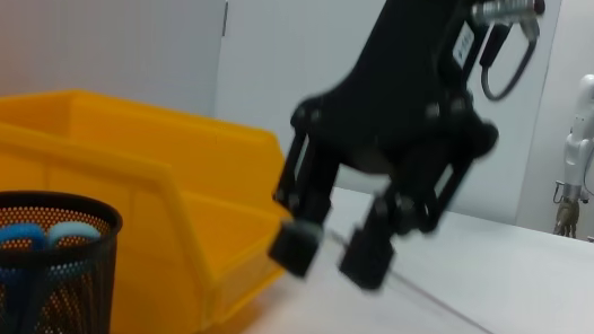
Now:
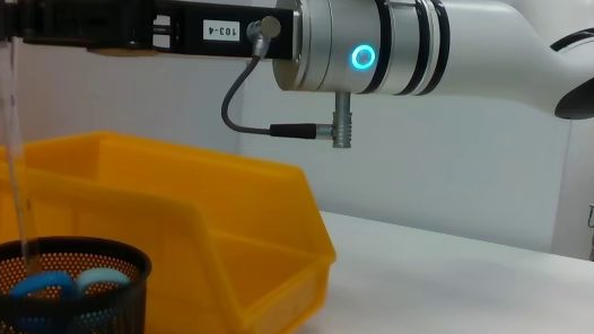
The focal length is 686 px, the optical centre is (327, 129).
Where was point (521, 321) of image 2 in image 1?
[482, 288]
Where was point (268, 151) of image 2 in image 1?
[242, 117]
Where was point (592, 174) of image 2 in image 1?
[559, 151]
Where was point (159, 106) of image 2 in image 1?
[133, 67]
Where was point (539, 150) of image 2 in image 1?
[508, 125]
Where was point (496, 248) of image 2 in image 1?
[462, 219]
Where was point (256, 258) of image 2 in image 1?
[227, 221]
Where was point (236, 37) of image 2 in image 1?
moved
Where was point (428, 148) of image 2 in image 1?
hidden
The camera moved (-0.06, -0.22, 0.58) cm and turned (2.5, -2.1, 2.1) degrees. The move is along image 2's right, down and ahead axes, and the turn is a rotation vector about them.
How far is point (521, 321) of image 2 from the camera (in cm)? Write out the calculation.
Match in image 1: (482, 288)
Lens distortion: small
Corrected for the turn = (482, 288) rotated by (-2.5, 2.1, -2.1) degrees = (517, 315)
Parallax in y = 315 - 321 = -6 px, too small to triangulate
Depth: about 57.5 cm
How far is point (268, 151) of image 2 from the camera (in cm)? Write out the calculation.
Match in image 1: (242, 117)
Lens distortion: small
Corrected for the turn = (242, 117) rotated by (-2.5, 2.1, -2.1) degrees = (268, 150)
Parallax in y = 150 - 151 = -1 px, too small to triangulate
Depth: about 89.2 cm
